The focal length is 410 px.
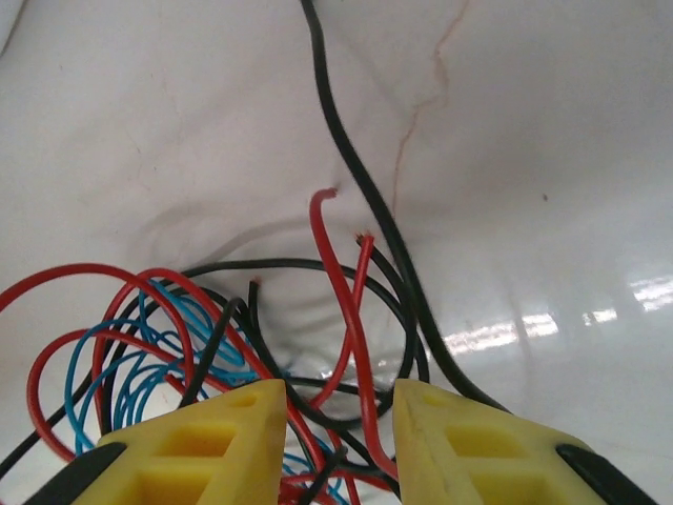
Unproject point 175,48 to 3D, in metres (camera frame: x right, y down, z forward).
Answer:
(-0.051, -0.066, 0.132)

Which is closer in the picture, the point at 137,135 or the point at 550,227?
the point at 550,227

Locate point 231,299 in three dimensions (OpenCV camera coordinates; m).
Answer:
(-0.039, 0.018, 0.157)

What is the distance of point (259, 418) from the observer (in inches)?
2.84

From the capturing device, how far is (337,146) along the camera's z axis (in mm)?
126

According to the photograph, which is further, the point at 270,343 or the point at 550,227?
the point at 270,343

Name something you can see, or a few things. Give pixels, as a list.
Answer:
- cables [158, 337]

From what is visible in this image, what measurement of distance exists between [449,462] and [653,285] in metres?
0.092

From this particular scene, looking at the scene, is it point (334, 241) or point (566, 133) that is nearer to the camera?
point (566, 133)

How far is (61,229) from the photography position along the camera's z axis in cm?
17.9

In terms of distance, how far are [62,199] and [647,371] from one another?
0.222m

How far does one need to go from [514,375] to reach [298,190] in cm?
9.5

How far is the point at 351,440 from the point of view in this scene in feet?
0.497

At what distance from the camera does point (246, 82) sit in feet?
0.424

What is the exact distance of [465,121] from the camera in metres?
0.114

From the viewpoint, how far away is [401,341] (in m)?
0.146

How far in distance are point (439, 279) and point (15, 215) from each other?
7.39 inches

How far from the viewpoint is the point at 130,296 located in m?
0.173
